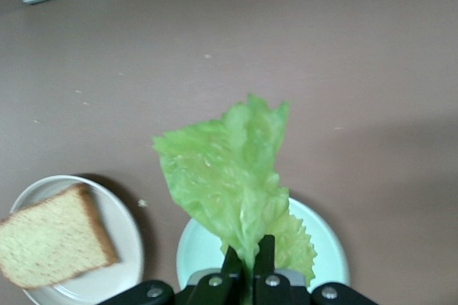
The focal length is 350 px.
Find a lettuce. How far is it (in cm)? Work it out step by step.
Position in the image: (216, 161)
Edge pixels: (220, 119), (249, 282)
Span in pixels = √((249 − 220)² + (282 − 119)²) = 166 px
True span ≈ 7.1 cm
Depth = focal length × true span / span in pixels = 350 × 7.1 / 166 = 15.0 cm
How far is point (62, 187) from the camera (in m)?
0.45
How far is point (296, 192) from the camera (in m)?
0.41
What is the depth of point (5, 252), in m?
0.44
